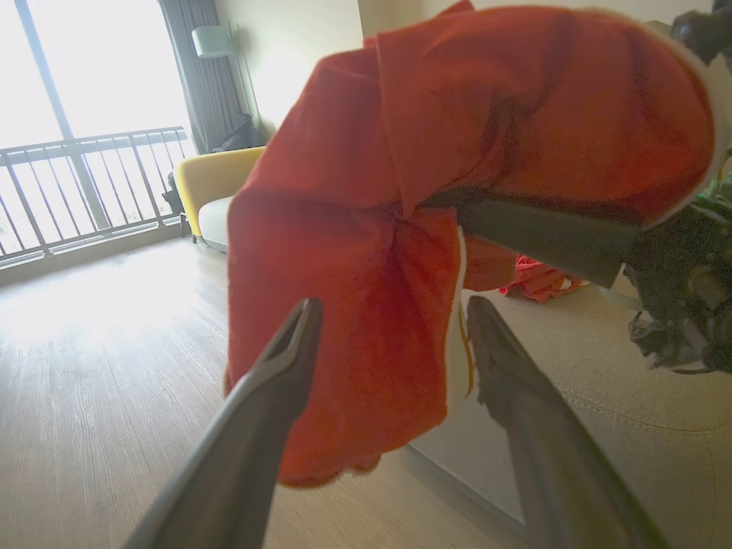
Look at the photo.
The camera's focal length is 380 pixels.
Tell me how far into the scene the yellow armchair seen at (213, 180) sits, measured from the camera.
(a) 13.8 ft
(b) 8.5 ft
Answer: b
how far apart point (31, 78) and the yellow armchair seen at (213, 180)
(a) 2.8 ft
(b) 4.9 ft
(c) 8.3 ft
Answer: b
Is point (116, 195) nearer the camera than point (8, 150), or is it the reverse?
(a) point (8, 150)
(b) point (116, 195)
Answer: a
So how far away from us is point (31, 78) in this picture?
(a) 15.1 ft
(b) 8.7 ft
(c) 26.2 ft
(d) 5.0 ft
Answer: b
